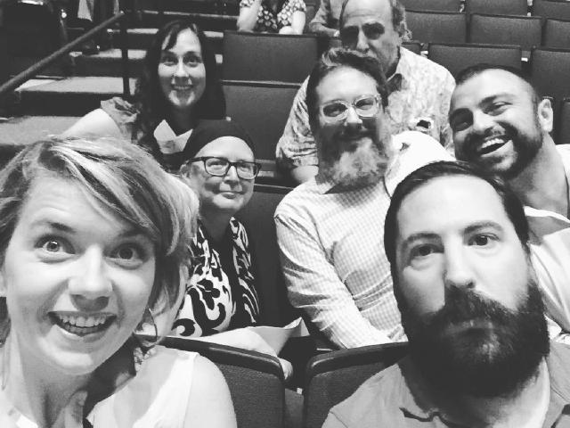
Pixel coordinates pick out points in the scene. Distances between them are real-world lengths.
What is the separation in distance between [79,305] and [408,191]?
0.42 metres

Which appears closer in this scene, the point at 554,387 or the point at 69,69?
the point at 554,387

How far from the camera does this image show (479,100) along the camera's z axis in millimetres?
1053

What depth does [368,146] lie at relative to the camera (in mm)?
1151

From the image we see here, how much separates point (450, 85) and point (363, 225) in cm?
82

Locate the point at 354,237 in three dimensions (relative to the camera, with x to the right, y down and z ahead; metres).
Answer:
(0.12, 0.04, 1.09)

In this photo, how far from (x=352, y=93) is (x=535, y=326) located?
0.62m

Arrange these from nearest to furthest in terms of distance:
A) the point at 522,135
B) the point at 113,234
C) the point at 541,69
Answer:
the point at 113,234, the point at 522,135, the point at 541,69

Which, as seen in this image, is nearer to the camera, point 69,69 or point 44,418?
point 44,418

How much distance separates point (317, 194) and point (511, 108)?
37cm

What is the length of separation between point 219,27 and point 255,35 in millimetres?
1302

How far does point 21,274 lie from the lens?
586mm

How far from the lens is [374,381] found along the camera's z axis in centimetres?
71

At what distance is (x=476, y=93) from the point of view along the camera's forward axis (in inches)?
41.6

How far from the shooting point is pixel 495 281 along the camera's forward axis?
2.20ft

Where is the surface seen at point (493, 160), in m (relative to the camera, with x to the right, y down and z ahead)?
(0.35, -0.09, 1.01)

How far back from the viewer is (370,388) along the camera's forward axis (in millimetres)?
699

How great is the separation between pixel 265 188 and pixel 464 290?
2.19 ft

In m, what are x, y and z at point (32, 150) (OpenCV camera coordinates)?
(-0.27, -0.07, 0.66)

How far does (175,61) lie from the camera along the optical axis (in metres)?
1.54

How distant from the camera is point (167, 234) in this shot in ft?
2.17

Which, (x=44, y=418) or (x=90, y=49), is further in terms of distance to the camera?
(x=90, y=49)

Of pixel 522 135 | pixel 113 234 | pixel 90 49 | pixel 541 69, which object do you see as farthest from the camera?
pixel 90 49
